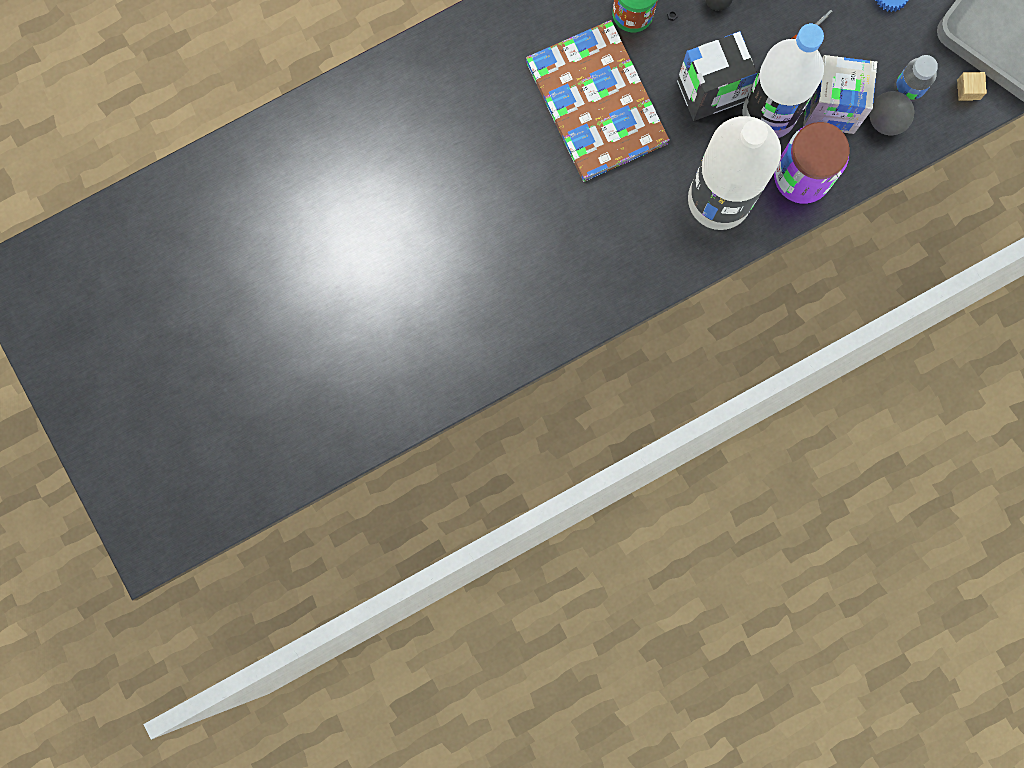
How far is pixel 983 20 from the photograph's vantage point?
221.4 cm

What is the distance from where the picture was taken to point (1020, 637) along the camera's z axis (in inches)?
110.83

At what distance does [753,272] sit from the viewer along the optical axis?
9.524ft

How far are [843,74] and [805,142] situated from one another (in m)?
0.11

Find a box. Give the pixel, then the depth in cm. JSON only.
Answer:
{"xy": [843, 93], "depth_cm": 208.4}

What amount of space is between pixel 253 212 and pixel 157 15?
0.96 meters

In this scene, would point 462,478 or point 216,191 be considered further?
point 462,478

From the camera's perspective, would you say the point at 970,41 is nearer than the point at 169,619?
Yes

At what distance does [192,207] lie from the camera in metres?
2.18

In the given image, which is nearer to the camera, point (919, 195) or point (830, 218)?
point (830, 218)

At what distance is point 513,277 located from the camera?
2166 mm

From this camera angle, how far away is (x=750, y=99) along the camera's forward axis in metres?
2.13

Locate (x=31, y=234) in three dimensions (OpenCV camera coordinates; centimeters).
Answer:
(-65.5, -20.4, 217.2)

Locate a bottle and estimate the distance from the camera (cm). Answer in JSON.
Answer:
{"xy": [787, 80], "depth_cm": 198.8}

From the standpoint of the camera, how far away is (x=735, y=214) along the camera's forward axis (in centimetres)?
209.2

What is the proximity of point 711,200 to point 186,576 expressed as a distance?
50.16 inches

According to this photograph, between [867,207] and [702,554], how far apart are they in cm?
70.6

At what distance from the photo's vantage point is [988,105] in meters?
2.20

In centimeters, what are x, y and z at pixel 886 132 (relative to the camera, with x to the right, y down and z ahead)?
(50.8, -34.1, 216.0)
